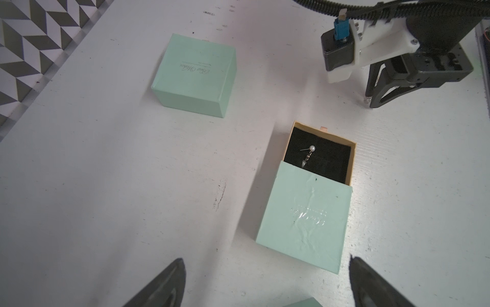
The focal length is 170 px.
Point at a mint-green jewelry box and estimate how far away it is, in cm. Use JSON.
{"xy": [194, 78], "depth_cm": 22.5}
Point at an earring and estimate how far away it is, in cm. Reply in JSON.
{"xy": [312, 148], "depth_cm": 23.2}
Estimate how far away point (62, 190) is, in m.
0.21
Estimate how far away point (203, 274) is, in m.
0.19
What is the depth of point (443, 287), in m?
0.21
